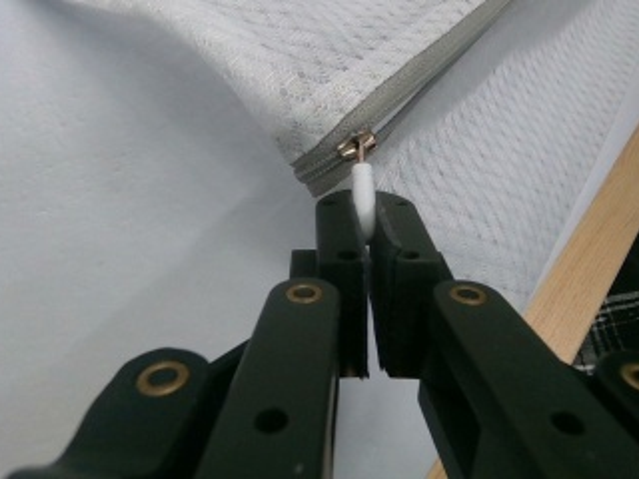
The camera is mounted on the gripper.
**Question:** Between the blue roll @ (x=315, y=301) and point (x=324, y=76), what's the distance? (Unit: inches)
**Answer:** not found

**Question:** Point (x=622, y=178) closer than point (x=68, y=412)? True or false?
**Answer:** false

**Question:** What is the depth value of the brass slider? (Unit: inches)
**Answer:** about 5.1 inches

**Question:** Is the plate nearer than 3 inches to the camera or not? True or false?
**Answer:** not visible

